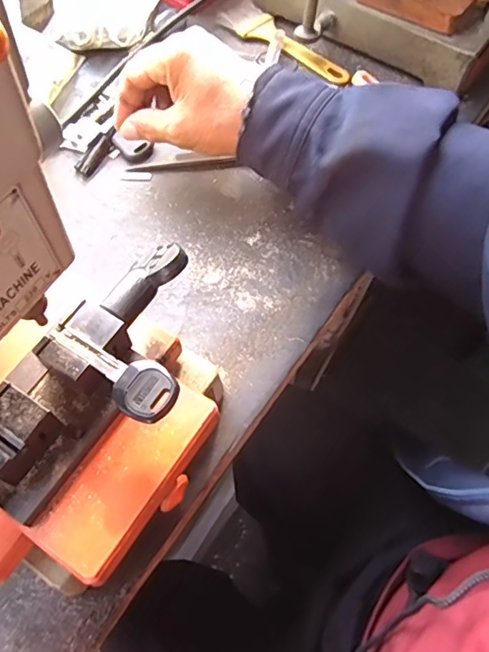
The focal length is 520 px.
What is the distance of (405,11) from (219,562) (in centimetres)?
91.2

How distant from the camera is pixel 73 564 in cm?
23.1

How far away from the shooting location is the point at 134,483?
0.250 meters

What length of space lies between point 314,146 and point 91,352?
0.209 meters

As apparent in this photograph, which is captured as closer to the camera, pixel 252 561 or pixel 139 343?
pixel 139 343

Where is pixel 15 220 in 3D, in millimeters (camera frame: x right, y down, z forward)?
(-77, -35, 174)

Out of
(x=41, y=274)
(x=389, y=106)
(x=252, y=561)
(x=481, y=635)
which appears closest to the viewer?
(x=41, y=274)

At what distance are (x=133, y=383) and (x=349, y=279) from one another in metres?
0.221

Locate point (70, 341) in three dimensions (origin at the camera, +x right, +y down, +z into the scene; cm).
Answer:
(-8.5, 0.8, 24.9)

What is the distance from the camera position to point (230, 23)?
0.530 meters

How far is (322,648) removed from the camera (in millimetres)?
448

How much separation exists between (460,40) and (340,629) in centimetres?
51.4

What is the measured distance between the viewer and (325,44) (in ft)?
1.715

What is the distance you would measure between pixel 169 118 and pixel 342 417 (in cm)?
41.0

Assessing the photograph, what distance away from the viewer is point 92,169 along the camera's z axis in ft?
1.467

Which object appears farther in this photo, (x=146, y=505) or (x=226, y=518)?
(x=226, y=518)

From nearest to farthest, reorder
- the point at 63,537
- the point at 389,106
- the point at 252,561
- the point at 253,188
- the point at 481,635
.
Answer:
the point at 63,537 → the point at 481,635 → the point at 389,106 → the point at 253,188 → the point at 252,561

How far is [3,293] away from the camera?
186 millimetres

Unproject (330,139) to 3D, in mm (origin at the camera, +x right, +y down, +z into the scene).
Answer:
(55, -120, 355)

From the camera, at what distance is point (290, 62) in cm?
51.1

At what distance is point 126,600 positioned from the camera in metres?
0.305

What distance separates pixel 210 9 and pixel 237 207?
0.239 metres
